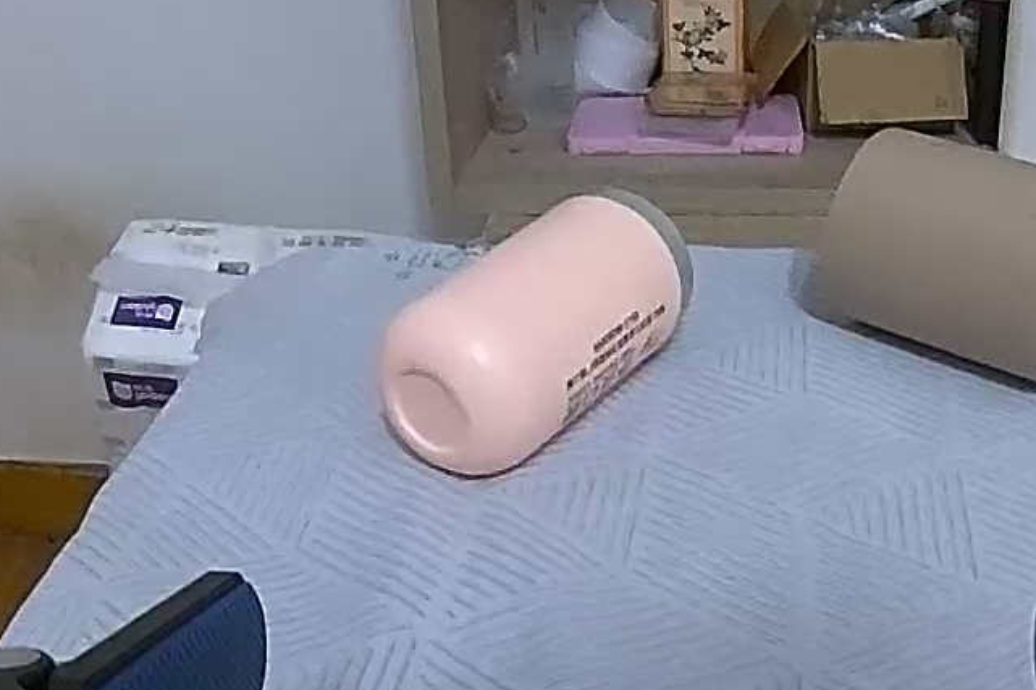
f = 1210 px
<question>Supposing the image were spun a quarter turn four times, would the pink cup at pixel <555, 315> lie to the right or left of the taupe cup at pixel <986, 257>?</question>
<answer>left</answer>
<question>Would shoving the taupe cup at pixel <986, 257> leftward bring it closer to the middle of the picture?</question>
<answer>yes</answer>
